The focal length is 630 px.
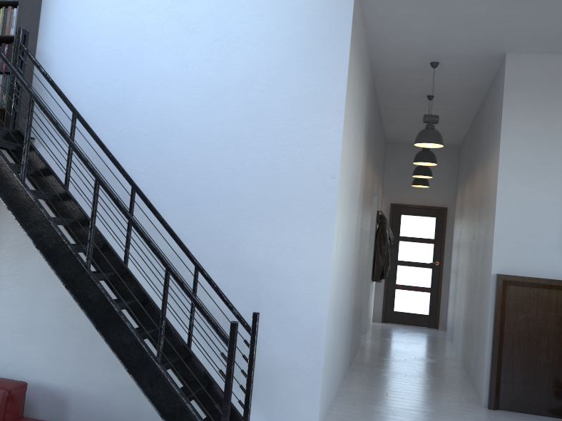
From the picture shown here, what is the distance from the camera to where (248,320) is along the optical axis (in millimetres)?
4700

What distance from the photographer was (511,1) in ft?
15.8

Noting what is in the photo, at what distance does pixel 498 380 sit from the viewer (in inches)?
229

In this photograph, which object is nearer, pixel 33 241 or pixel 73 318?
pixel 33 241

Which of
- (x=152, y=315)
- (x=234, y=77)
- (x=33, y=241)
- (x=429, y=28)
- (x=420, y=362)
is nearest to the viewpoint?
(x=33, y=241)

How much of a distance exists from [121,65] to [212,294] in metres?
1.98

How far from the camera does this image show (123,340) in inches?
157

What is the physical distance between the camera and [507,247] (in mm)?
5913

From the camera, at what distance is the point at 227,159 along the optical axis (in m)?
4.81

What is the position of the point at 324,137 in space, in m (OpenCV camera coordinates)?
(0.32, -0.54, 4.67)

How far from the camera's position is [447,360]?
818 cm

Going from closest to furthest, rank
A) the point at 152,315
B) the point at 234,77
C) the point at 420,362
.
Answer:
the point at 152,315
the point at 234,77
the point at 420,362

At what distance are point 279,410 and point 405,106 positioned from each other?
5.24 meters

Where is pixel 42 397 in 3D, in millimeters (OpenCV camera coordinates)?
(-1887, 1477, 4989)

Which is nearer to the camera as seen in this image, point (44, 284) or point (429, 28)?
point (44, 284)

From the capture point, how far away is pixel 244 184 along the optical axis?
477 cm

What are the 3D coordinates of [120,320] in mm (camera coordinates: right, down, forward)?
(-1014, 695, 3995)

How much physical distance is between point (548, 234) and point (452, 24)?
2109mm

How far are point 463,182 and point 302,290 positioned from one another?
20.1ft

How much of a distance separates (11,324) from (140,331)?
1.54 m

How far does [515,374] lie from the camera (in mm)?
5803

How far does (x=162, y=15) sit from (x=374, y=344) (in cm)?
572
